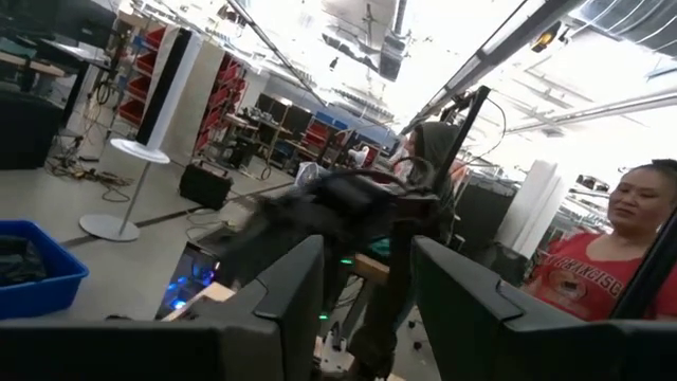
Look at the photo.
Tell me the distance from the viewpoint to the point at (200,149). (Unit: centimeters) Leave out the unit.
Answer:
499.5
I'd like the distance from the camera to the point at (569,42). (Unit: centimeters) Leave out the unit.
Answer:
332.4
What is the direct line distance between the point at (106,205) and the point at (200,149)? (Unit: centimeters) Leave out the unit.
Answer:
214.1
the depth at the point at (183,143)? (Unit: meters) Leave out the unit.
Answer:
4.719
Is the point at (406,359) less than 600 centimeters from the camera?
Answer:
yep
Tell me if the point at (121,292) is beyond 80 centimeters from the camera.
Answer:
yep
